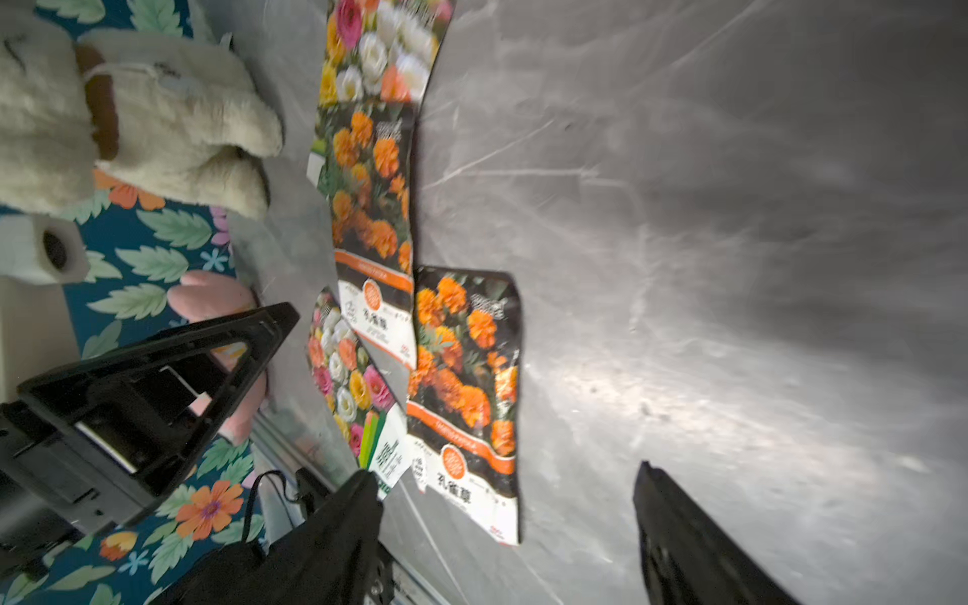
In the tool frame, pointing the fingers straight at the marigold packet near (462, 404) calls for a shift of 27mm left and 80mm down.
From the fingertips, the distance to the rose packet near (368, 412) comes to 263mm.
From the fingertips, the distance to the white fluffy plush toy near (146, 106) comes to 387mm.
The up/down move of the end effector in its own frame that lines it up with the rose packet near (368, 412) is 147mm down.
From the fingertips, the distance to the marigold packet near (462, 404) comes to 146mm.
